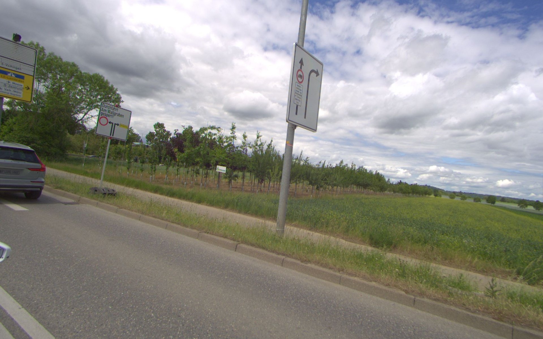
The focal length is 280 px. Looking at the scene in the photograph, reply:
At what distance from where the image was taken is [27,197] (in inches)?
323

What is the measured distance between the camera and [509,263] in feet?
32.2

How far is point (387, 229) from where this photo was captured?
37.6ft

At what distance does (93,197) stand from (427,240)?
38.9 ft

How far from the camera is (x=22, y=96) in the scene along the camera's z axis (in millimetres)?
18283

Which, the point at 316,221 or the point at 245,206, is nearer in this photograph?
the point at 316,221

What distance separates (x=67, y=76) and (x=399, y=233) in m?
42.7

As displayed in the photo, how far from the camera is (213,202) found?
52.7 ft

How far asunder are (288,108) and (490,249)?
31.7ft

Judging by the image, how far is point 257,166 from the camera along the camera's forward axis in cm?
2574

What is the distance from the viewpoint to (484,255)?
9928 millimetres

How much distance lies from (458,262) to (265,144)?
18.8m

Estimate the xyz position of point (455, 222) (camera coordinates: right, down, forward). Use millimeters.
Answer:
(11641, 2780, 17744)

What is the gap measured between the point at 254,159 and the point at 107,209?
714 inches

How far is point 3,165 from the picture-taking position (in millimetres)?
6211

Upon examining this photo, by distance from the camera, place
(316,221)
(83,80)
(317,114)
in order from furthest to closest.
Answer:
(83,80) > (316,221) > (317,114)

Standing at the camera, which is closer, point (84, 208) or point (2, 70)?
point (84, 208)

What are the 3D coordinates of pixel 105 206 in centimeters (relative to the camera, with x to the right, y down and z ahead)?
(-456, 78, 763)

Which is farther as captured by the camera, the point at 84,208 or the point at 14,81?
the point at 14,81

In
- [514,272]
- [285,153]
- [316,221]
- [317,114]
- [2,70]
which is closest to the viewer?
[317,114]

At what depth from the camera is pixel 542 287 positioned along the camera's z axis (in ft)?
27.5

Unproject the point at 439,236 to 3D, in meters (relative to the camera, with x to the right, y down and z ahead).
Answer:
(6.91, 2.37, 11.54)

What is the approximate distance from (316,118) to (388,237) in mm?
6496
